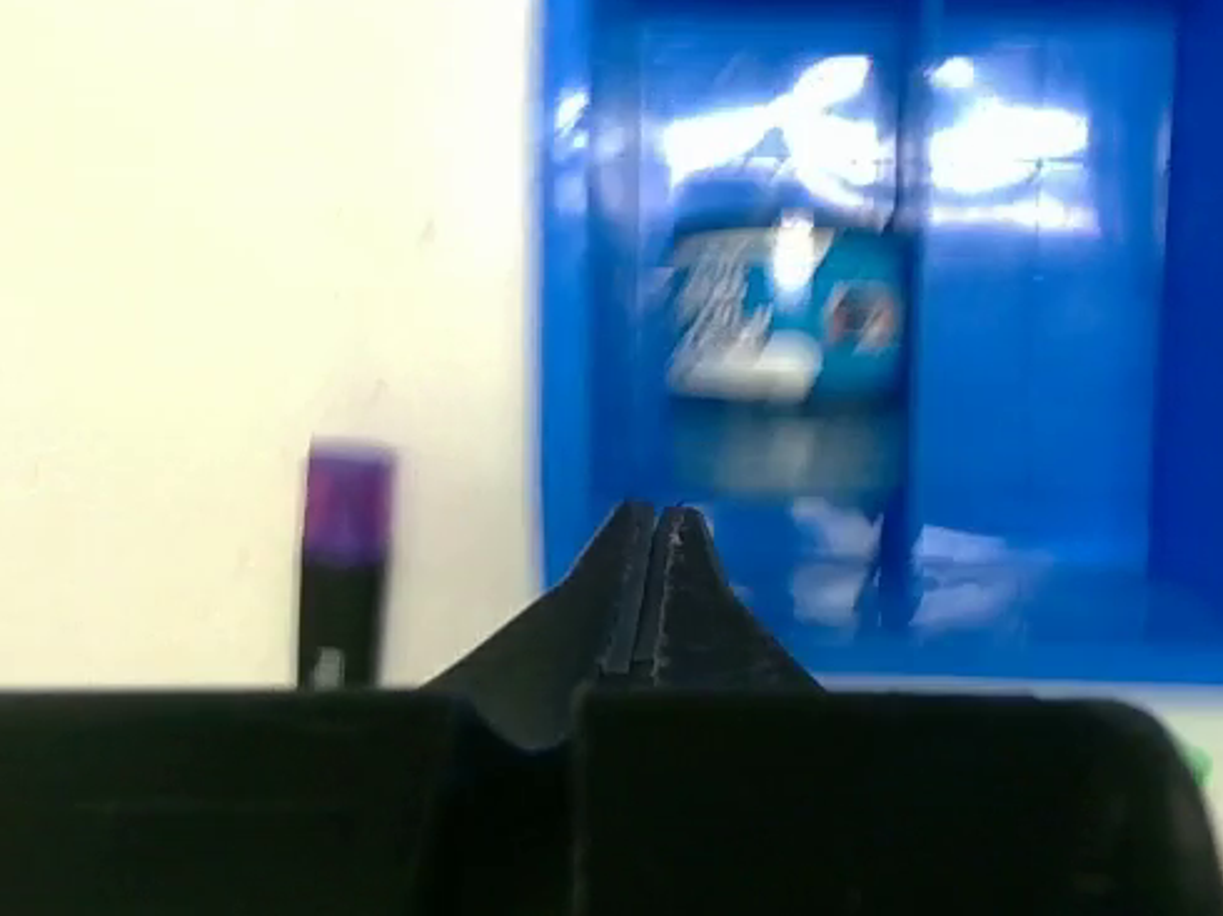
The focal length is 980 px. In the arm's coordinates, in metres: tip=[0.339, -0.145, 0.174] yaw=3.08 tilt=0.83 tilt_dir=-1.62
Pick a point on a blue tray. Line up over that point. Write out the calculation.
Blue tray: at (1159, 81)
Where the gripper would land: (682, 459)
Offset right in the picture ≈ 0.142 m
Offset up in the picture ≈ 0.110 m
Picture right, in the arm's axes = (cos(yaw), sin(yaw)) = (cos(3.08), sin(3.08)) = (-0.998, 0.062)
Picture up, in the arm's axes = (-sin(yaw), cos(yaw)) = (-0.062, -0.998)
Move = offset right × picture right + offset up × picture up = 0.142 × (-0.998, 0.062) + 0.110 × (-0.062, -0.998) = (-0.149, -0.101) m
Goal = tip + move = (0.339, -0.145) + (-0.149, -0.101) = (0.190, -0.246) m
Distance to move = √((-0.149)² + (-0.101)²) = 0.180 m
Already lined up (within 0.02 m)? 0.180 ≥ 0.02, so no
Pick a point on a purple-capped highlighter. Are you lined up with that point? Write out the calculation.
Purple-capped highlighter: at (345, 480)
Where the gripper would land: (682, 459)
Offset right in the picture ≈ -0.106 m
Offset up in the picture ≈ -0.012 m
Picture right, in the arm's axes = (cos(yaw), sin(yaw)) = (cos(3.08), sin(3.08)) = (-0.998, 0.062)
Picture up, in the arm's axes = (-sin(yaw), cos(yaw)) = (-0.062, -0.998)
Move = offset right × picture right + offset up × picture up = -0.106 × (-0.998, 0.062) + (-0.012) × (-0.062, -0.998) = (0.107, 0.005) m
Goal = tip + move = (0.339, -0.145) + (0.107, 0.005) = (0.446, -0.140) m
Distance to move = √(0.107² + 0.005²) = 0.107 m
Lined up (within 0.02 m)? 0.107 ≥ 0.02, so no
